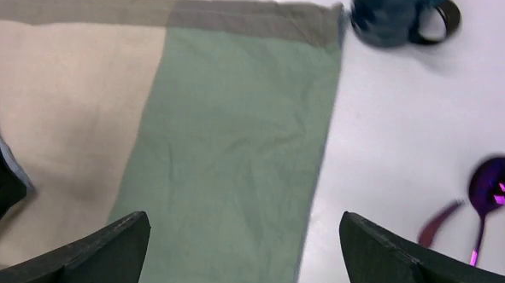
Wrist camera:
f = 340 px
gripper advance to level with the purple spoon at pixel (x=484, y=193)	10 cm
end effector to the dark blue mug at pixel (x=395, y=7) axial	22 cm
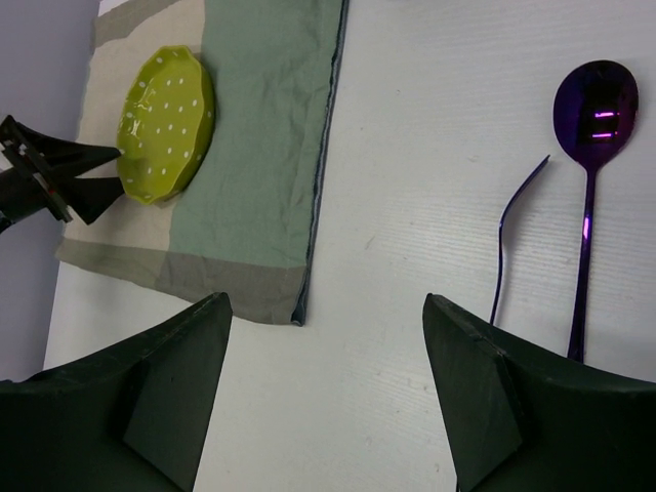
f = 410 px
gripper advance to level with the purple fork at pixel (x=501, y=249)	8 cm
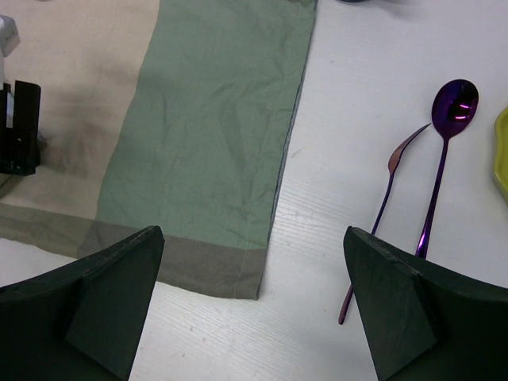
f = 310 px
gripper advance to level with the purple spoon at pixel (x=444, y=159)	14 cm
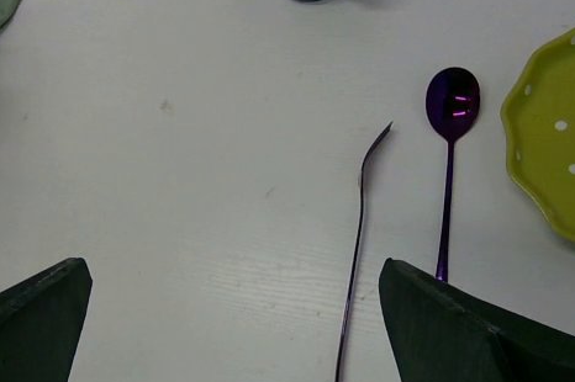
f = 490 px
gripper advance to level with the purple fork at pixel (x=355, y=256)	13 cm
